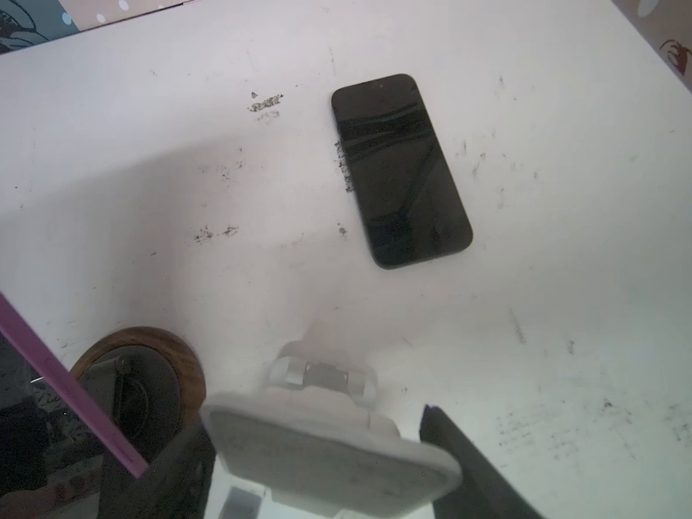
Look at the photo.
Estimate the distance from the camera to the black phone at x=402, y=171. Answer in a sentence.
Along the camera's viewing axis, the black phone at x=402, y=171 is 8.8 inches out.
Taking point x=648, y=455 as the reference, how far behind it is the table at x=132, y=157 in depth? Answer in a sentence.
The front-to-back separation from point x=648, y=455 back to the table at x=132, y=157 is 1.7 inches.
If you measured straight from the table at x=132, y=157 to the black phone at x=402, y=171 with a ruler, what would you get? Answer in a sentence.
The distance from the table at x=132, y=157 to the black phone at x=402, y=171 is 8.7 inches.
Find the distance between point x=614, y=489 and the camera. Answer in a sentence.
The distance from the camera to point x=614, y=489 comes out to 7.0 inches.
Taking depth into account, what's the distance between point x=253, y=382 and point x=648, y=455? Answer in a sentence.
Point x=253, y=382 and point x=648, y=455 are 9.2 inches apart.
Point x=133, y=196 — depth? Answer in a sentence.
The distance from the camera to point x=133, y=196 comes out to 8.5 inches.
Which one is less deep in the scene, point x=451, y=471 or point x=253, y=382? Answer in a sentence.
Looking at point x=451, y=471 and point x=253, y=382, the camera sits closer to point x=451, y=471.
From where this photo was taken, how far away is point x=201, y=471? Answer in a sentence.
The estimated depth of point x=201, y=471 from the camera is 3.2 inches.
